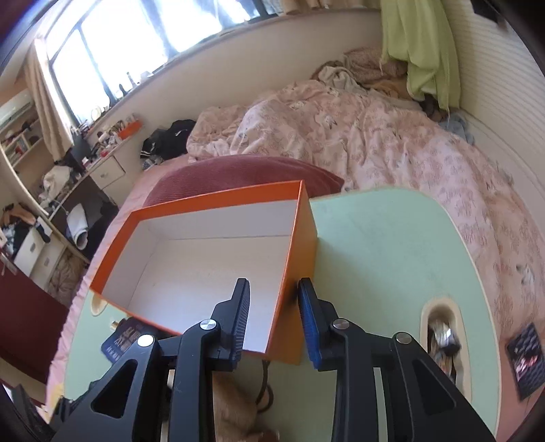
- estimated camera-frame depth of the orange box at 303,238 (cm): 15.9
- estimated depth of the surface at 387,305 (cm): 14.6
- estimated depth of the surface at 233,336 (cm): 7.1
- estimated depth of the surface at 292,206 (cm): 19.4
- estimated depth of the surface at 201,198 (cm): 21.7
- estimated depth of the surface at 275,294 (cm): 18.4
